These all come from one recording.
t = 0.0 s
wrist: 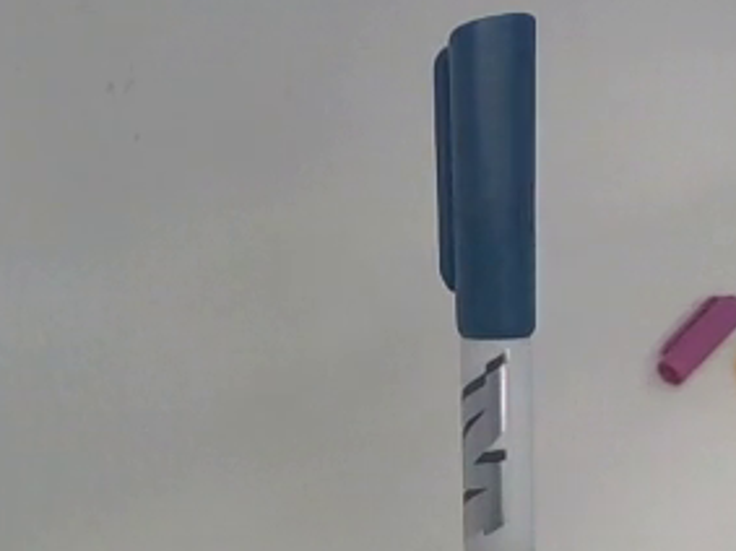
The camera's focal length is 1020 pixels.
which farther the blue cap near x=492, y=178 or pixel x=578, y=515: pixel x=578, y=515
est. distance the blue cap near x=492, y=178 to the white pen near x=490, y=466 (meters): 0.038
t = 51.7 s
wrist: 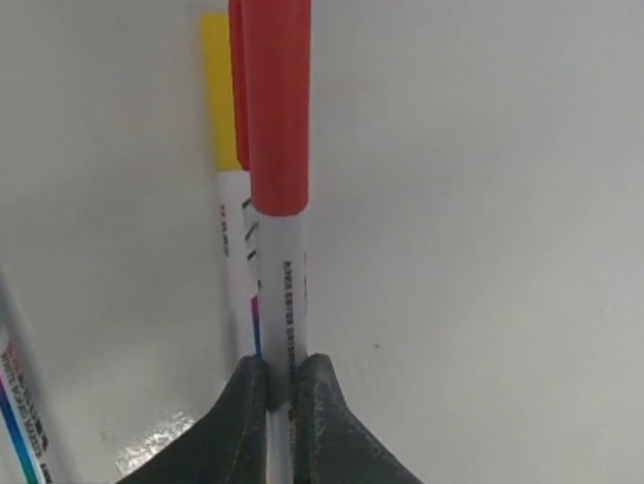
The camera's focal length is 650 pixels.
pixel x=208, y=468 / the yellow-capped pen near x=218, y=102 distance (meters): 0.119
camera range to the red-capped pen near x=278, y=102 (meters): 0.111
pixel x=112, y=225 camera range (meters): 0.175
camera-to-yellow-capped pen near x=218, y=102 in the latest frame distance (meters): 0.180
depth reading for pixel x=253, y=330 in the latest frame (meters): 0.194
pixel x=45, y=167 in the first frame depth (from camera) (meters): 0.297
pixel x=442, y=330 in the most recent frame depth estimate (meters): 0.228
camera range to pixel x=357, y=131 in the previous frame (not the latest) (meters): 0.330
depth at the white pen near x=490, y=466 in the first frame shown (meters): 0.136
